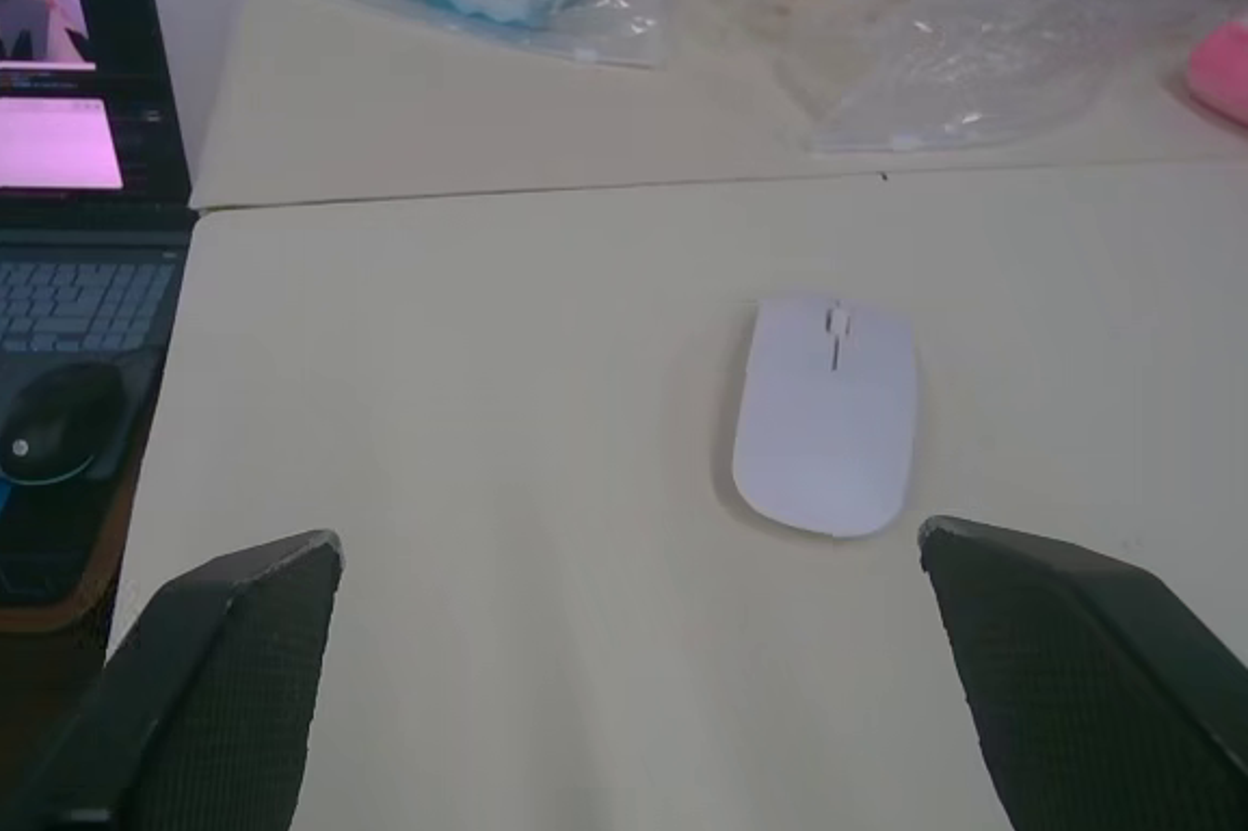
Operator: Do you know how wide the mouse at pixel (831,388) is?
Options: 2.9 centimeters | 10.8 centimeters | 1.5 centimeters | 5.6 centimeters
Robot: 5.6 centimeters
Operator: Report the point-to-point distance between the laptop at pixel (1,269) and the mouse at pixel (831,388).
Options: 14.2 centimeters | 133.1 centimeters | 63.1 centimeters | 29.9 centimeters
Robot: 63.1 centimeters
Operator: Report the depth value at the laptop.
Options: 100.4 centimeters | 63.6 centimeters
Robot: 63.6 centimeters
